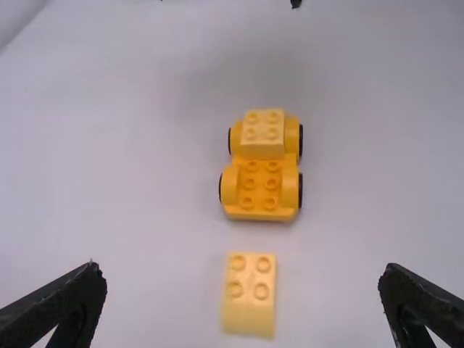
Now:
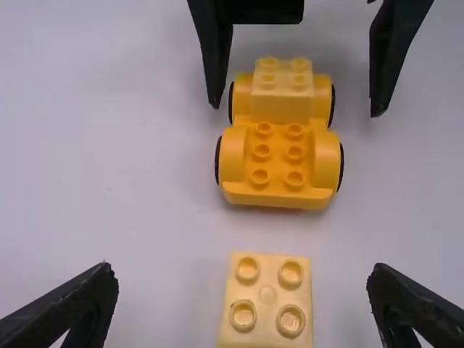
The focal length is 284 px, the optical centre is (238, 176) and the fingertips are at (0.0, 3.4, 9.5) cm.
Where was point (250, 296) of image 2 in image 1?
[239, 277]
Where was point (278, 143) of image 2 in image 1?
[260, 177]
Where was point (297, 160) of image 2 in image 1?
[272, 189]
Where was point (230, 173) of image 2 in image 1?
[228, 200]
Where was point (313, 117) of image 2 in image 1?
[286, 153]
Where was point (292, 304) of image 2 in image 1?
[263, 281]
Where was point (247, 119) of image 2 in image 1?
[241, 158]
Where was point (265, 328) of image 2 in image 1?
[247, 295]
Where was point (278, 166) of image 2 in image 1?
[259, 194]
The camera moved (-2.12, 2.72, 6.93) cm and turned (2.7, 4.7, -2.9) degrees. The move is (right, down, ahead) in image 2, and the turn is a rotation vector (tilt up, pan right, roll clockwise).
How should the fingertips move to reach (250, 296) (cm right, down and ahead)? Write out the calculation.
Match in image 1: (239, 277)
Lens distortion: small
With the camera's turn undone = (239, 277) rotated by (-2.7, -4.7, 2.9) degrees = (210, 292)
Parallax in x = 210 − 250 = -40 px
Pixels from centre = 210 − 238 = -28 px
Depth = (focal length × move right − pixels from centre × move ahead) ÷ parallax = (284 × (-2.12) − (-28) × 6.93) ÷ (-40) = (-602.08 − (-194.04)) ÷ (-40) = -408.04 ÷ (-40) = 10.2 cm
Right of the camera = (x − centre x) × depth ÷ focal length = (250 − 238) × 10.2 ÷ 284 = 0.4 cm
Down from the camera = (y − centre y) × depth ÷ focal length = (296 − 176) × 10.2 ÷ 284 = 4.3 cm
From the fingertips = (right, down, depth) − fingertips = (0.4, 4.3, 10.2) − (0.0, 3.4, 9.5) = (0.4, 0.9, 0.7) cm
Between the fingers? maybe
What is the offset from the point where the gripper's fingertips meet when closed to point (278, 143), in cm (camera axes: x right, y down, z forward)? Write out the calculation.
Match in image 1: (260, 177)
Lens distortion: small
With the camera's turn undone = (260, 177) rotated by (-2.7, -4.7, 2.9) degrees = (236, 191)
Parallax in y = 191 − 143 = 48 px
Pixels from centre = 191 − 176 = 15 px
Depth = (focal length × move down − pixels from centre × move ahead) ÷ parallax = (284 × 2.72 − 15 × 6.93) ÷ 48 = (772.48 − 103.95) ÷ 48 = 668.53 ÷ 48 = 13.9 cm
Right of the camera = (x − centre x) × depth ÷ focal length = (278 − 238) × 13.9 ÷ 284 = 2.0 cm
Down from the camera = (y − centre y) × depth ÷ focal length = (143 − 176) × 13.9 ÷ 284 = -1.6 cm
From the fingertips = (right, down, depth) − fingertips = (2.0, -1.6, 13.9) − (0.0, 3.4, 9.5) = (2.0, -5.0, 4.4) cm
Between the fingers? no
